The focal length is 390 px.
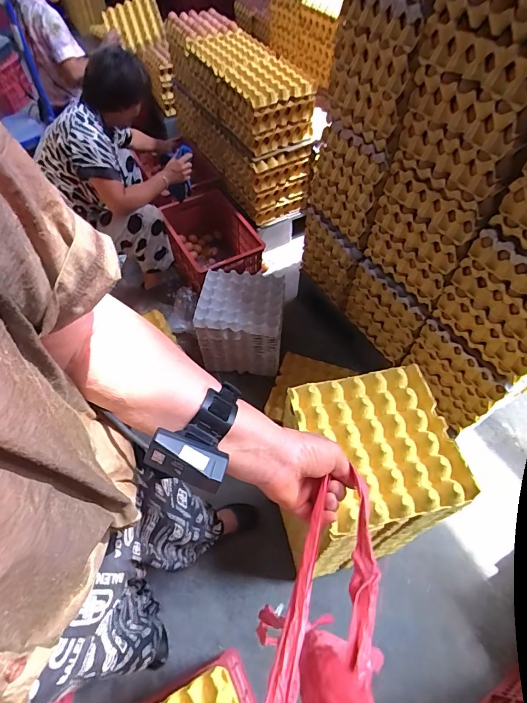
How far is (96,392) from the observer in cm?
33.8

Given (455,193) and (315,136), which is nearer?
(455,193)

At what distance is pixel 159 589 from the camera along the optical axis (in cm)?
116.7

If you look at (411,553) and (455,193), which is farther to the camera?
(411,553)

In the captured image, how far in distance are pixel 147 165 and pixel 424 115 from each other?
1.722 m

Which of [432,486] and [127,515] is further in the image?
[432,486]

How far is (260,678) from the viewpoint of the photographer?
3.433 ft

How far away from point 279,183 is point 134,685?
6.169ft

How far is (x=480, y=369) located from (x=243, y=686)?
3.492ft

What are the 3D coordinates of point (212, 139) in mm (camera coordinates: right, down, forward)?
(-256, -1073, 1968)

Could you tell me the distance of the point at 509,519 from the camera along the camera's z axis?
1347mm

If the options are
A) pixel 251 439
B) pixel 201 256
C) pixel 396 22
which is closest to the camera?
pixel 251 439

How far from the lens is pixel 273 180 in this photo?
1.765 metres

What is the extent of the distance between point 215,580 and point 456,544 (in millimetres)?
747

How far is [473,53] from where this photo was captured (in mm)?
723

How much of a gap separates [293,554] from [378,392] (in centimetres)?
67.3

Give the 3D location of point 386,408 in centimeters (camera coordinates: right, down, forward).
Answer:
(25.6, 11.9, 81.3)

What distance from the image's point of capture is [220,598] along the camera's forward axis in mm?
1174

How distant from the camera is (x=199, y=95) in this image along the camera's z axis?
196.9 cm

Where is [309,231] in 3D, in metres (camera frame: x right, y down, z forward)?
(0.185, -0.485, 1.575)

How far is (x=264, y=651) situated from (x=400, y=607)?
435 mm

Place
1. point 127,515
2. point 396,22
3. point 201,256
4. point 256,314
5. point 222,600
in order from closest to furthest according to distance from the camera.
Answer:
1. point 127,515
2. point 396,22
3. point 222,600
4. point 256,314
5. point 201,256

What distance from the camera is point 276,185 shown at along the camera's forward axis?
1.787 meters
